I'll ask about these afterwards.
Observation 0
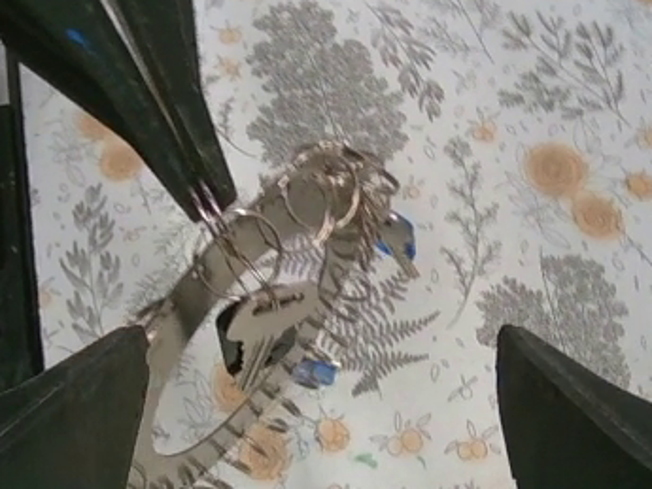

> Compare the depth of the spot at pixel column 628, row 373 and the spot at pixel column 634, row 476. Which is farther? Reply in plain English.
The spot at pixel column 628, row 373.
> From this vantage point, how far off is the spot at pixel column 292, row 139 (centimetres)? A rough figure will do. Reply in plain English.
It's 50 cm away.
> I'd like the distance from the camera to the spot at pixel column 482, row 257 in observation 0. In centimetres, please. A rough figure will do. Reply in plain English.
46 cm from the camera.
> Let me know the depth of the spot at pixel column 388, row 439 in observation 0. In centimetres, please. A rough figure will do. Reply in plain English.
Somewhere near 41 cm.
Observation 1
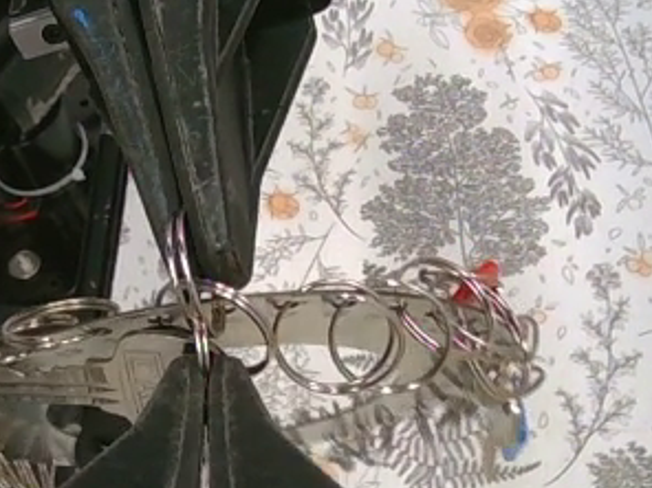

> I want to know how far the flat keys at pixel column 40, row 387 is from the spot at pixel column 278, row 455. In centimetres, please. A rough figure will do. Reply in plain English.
Roughly 7 cm.
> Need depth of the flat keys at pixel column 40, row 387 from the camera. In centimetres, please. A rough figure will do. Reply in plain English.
About 15 cm.
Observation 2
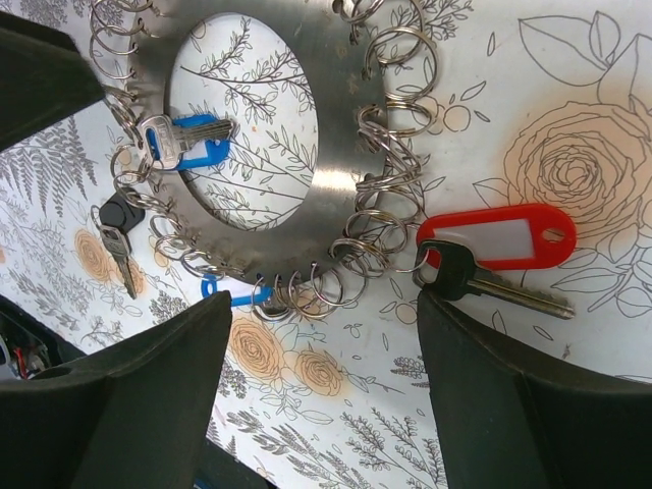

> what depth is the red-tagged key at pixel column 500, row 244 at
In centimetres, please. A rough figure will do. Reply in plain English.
That's 13 cm.
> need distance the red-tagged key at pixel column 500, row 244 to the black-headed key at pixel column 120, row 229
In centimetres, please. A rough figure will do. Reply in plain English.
About 21 cm.
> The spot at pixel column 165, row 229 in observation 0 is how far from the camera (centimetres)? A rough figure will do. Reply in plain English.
The camera is 47 cm from the spot at pixel column 165, row 229 in observation 0.
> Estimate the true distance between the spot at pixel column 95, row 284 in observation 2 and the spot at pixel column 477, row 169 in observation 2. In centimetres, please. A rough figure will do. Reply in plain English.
The distance is about 28 cm.
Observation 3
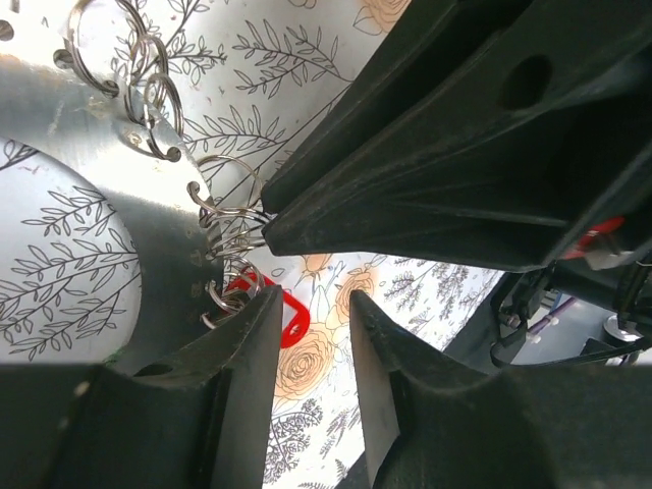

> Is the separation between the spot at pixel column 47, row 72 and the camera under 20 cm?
Yes.
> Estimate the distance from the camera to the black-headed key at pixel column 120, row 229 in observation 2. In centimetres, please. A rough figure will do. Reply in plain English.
Looks like 24 cm.
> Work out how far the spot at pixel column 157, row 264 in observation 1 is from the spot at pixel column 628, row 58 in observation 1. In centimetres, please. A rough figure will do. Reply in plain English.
It comes to 33 cm.
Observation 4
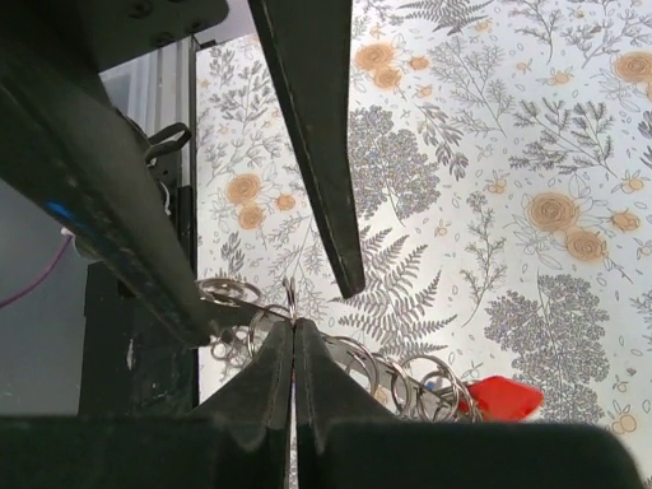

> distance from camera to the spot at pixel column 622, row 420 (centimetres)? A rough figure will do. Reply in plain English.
That's 35 cm.
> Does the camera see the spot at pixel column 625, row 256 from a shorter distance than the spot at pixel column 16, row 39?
No.
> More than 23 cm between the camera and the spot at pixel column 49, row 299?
Yes.
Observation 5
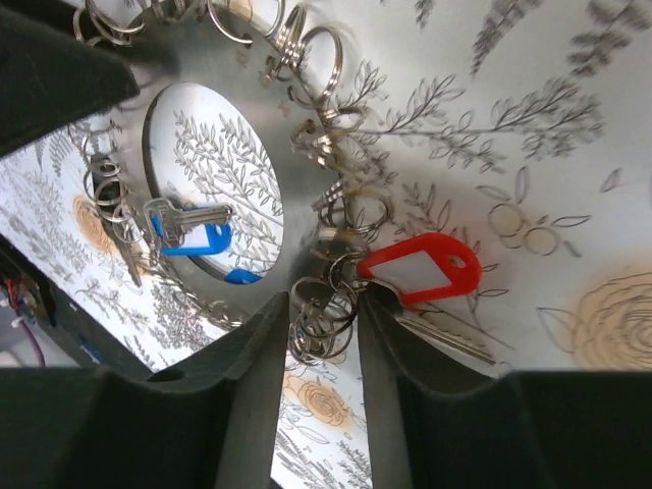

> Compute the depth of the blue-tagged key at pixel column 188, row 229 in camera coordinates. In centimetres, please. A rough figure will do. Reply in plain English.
Around 19 cm.
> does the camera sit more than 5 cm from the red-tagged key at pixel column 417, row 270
Yes.
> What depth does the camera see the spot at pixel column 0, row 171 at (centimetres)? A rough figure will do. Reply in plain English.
It's 31 cm away.
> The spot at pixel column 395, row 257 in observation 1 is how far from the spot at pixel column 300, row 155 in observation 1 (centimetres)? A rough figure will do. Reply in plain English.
Roughly 10 cm.
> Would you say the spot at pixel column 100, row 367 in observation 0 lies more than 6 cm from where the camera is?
Yes.
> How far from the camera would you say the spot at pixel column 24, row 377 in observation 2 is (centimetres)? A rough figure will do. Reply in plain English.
Roughly 44 cm.
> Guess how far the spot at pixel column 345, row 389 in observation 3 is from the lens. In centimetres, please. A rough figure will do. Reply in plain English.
That's 22 cm.
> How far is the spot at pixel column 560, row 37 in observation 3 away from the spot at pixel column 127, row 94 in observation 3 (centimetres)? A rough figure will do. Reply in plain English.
Estimated: 10 cm.
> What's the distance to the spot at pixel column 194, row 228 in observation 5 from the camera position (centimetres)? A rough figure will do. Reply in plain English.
The spot at pixel column 194, row 228 in observation 5 sits about 19 cm away.
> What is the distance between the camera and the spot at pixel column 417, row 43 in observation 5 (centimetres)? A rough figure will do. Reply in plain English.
Somewhere near 10 cm.
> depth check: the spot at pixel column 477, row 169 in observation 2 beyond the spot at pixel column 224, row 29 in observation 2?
No.
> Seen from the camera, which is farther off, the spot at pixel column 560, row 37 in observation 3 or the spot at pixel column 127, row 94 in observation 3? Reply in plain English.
The spot at pixel column 127, row 94 in observation 3, I'd say.
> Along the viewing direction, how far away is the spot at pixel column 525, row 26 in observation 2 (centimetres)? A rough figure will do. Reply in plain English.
11 cm.
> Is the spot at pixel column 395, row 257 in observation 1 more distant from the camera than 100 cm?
No.
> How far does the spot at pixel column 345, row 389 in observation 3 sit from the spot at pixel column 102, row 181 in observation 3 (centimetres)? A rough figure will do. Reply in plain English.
Around 17 cm.
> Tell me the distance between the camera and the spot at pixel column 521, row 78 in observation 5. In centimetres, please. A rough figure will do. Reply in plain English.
Approximately 9 cm.
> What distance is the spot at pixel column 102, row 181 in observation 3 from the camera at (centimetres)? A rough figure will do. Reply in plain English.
Depth: 11 cm.
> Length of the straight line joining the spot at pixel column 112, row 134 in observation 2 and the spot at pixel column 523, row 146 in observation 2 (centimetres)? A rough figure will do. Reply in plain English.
My estimate is 20 cm.
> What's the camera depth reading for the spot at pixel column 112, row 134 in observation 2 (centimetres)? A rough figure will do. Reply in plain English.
It's about 22 cm away.
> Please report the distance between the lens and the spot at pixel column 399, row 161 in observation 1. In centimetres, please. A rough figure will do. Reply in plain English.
I'd estimate 55 cm.
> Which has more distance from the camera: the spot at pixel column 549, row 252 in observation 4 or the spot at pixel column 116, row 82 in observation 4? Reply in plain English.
The spot at pixel column 116, row 82 in observation 4, I'd say.
